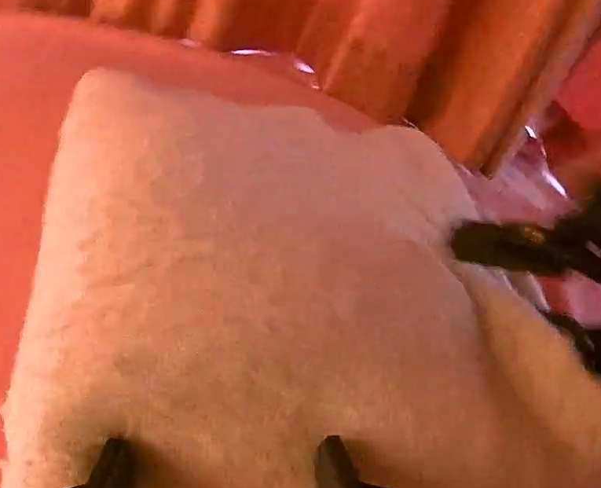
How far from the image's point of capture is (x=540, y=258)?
0.155 metres

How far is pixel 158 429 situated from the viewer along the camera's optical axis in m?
0.103

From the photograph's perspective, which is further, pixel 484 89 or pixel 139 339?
pixel 484 89

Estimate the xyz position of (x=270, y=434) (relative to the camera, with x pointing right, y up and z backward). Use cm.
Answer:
(-0.7, -4.6, -11.0)

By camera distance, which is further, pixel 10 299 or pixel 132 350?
pixel 10 299

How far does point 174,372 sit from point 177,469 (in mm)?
24

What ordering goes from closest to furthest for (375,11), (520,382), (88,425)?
(88,425)
(520,382)
(375,11)

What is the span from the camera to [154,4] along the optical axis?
38.4 centimetres

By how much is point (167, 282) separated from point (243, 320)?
2.2 cm

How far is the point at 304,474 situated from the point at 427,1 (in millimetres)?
407

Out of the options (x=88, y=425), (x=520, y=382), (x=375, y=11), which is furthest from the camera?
(x=375, y=11)

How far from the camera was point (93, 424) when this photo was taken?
9.8cm

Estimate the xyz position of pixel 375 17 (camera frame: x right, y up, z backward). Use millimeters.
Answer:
(73, 205, -400)

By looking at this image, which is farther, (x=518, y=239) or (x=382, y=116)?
(x=382, y=116)

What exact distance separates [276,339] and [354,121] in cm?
34.2

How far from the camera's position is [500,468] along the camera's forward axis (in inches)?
5.23

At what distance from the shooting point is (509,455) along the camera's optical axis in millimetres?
135

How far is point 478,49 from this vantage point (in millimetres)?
394

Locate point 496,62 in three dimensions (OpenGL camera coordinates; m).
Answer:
(0.174, 0.164, -0.380)

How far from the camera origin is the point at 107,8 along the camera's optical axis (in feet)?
1.230

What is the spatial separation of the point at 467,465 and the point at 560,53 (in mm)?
383

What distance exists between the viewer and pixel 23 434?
3.79 inches
